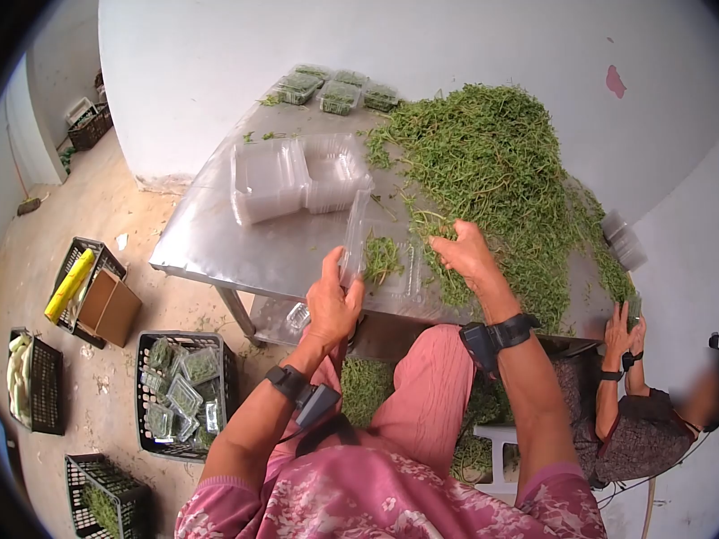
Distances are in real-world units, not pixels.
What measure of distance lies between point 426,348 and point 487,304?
154 mm

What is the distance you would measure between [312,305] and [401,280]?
158mm

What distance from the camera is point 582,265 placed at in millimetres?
662

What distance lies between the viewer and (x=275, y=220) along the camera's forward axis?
48.8 cm

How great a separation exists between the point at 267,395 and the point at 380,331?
750 mm

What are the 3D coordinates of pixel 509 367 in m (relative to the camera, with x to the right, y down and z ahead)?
(0.200, 0.132, 0.314)

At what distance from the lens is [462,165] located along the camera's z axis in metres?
0.606

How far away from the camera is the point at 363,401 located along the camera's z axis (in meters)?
1.052

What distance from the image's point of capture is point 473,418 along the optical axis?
1106mm

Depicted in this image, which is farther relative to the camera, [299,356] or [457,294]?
[457,294]

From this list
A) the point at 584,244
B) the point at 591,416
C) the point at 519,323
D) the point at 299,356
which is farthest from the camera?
the point at 584,244

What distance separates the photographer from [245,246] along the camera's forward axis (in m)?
0.442

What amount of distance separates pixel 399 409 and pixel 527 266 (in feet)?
1.395

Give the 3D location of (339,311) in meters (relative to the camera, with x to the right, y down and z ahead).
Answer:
(-0.028, 0.057, 0.370)

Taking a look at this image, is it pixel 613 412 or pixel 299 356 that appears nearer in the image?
pixel 299 356

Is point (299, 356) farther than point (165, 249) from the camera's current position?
No

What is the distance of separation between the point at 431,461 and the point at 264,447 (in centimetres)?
27.6

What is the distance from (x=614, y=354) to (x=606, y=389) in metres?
0.099

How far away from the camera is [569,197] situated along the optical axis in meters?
0.860

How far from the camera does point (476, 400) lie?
3.789 ft

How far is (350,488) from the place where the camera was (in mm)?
236

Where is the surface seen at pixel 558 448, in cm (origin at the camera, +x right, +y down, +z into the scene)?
(21.6, 19.9, 19.7)

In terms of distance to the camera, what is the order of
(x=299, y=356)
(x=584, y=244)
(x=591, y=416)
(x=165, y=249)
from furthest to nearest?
(x=584, y=244), (x=591, y=416), (x=165, y=249), (x=299, y=356)
